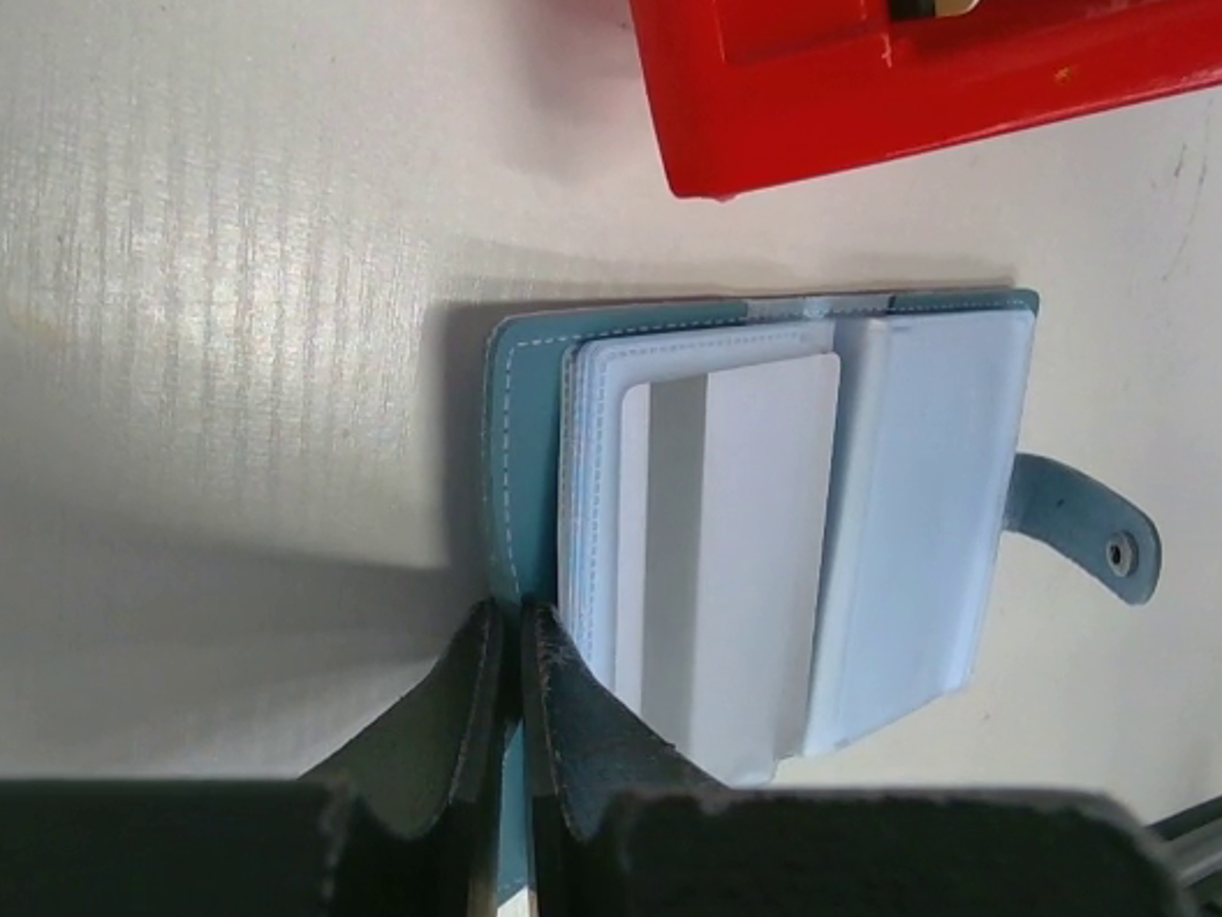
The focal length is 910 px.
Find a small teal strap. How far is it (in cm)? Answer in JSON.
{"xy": [1084, 529], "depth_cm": 20.9}
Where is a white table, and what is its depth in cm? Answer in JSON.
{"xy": [126, 295], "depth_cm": 10.2}
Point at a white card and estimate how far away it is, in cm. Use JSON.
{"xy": [737, 575], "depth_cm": 16.9}
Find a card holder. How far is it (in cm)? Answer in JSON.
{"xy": [922, 492], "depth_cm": 19.4}
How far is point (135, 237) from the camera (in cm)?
10.1
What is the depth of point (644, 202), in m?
0.142
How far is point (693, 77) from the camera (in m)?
0.107
